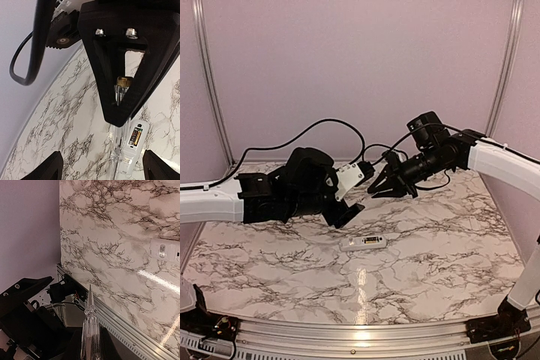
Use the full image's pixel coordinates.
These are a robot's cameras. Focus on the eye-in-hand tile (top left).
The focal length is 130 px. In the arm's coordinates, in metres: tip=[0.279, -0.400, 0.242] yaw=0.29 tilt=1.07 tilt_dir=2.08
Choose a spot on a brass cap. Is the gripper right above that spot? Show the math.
Brass cap: pixel (123, 80)
Going straight down, the gripper lands at: (137, 164)
Error right in the image ≈ 0.028 m, after correcting for the viewing angle (in raw pixels, the point is left of the landing spot)
Error up in the image ≈ 0.046 m
Image right, in the arm's axes = (cos(yaw), sin(yaw)) = (cos(0.29), sin(0.29)) = (0.958, 0.286)
Image up, in the arm's axes = (-sin(yaw), cos(yaw)) = (-0.286, 0.958)
Move = error right × image right + error up × image up = 0.028 × (0.958, 0.286) + 0.046 × (-0.286, 0.958) = (0.014, 0.052) m
New position = tip + move = (0.279, -0.400) + (0.014, 0.052) = (0.293, -0.348) m
Length of the move = √(0.014² + 0.052²) = 0.054 m
Lined up (within 0.02 m)? 0.054 ≥ 0.02, so no
